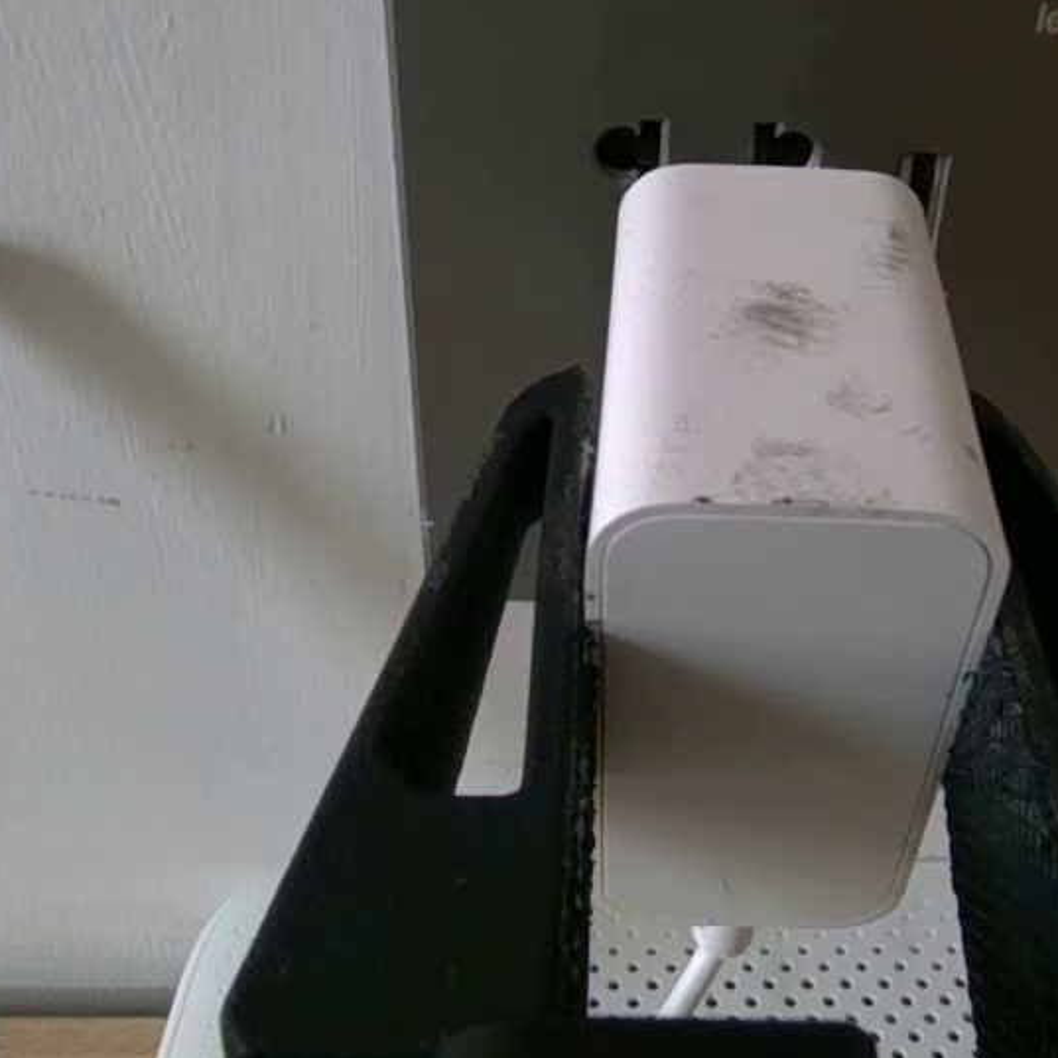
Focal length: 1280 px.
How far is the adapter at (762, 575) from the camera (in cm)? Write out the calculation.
Physical size ≈ 3.1 cm
Endpoints: (588, 575), (1007, 575)
Apparent size = 1007 − 588 = 419 px
Depth = focal length × physical size ÷ apparent size = 1280 × 3.1 ÷ 419 = 9.5 cm
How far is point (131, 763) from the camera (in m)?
0.209
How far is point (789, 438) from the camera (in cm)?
9.7
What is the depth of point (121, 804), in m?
0.214
